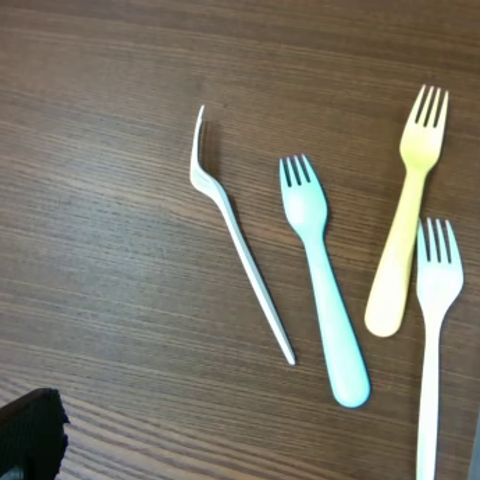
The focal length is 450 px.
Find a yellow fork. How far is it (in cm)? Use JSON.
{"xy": [425, 130], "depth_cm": 28.7}
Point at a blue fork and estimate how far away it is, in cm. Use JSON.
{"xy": [301, 187], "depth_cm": 27.6}
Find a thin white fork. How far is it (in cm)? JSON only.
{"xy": [440, 269], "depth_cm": 26.5}
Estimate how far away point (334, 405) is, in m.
0.266
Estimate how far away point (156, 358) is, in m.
0.272
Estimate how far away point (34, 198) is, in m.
0.289
